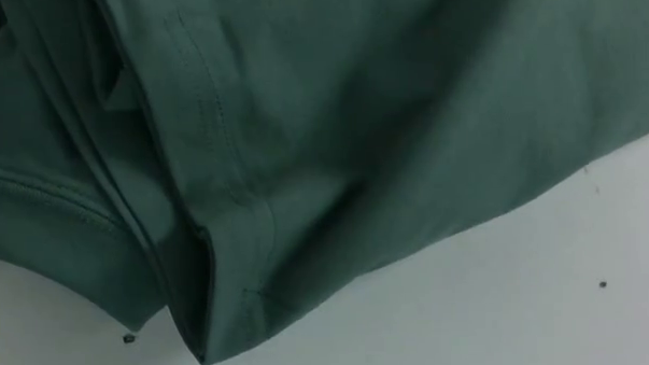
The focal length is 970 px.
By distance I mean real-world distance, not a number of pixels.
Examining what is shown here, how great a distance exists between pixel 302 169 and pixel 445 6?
0.071 metres

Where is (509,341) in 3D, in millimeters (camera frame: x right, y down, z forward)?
(69, 60, 372)

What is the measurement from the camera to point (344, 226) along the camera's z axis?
310 mm

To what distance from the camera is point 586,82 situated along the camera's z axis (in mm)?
339

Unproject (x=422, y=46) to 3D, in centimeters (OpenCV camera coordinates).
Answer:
(3.1, -4.3, 32.1)

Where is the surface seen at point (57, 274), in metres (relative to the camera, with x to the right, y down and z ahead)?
(-0.083, 0.028, 0.294)

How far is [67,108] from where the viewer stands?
0.974ft

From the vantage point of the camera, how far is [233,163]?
304mm

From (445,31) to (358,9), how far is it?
0.029 m

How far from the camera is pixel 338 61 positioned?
315 mm

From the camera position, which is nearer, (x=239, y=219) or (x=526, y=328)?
(x=239, y=219)

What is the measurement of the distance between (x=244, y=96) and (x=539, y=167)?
107 millimetres

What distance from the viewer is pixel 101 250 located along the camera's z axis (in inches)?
11.63

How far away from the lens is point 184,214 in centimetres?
30.0

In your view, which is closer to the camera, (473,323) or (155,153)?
(155,153)

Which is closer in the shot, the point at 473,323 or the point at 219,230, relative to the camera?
the point at 219,230

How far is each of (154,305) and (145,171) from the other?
43 mm

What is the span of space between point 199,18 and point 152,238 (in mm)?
69

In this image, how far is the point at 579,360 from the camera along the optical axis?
379 millimetres

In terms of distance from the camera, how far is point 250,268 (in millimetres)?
300

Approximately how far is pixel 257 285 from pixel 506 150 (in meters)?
0.094
